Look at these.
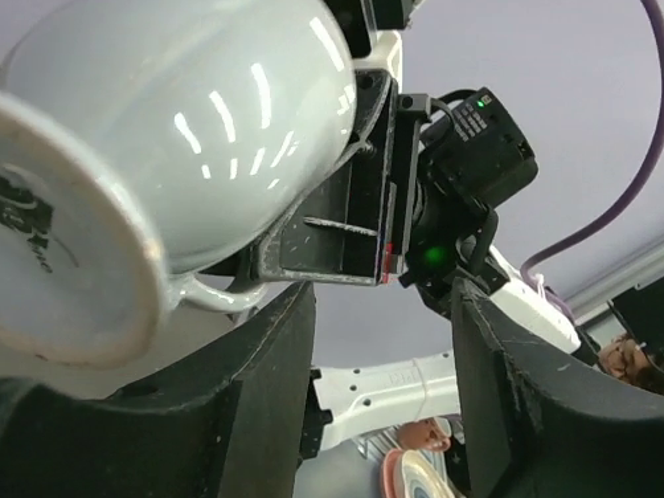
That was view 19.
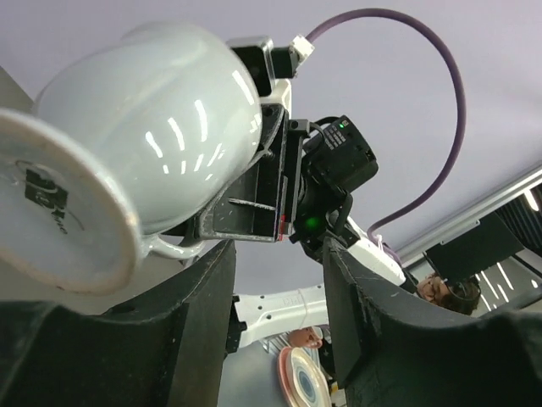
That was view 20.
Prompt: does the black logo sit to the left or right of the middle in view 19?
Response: left

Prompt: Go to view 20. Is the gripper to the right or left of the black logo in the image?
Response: right

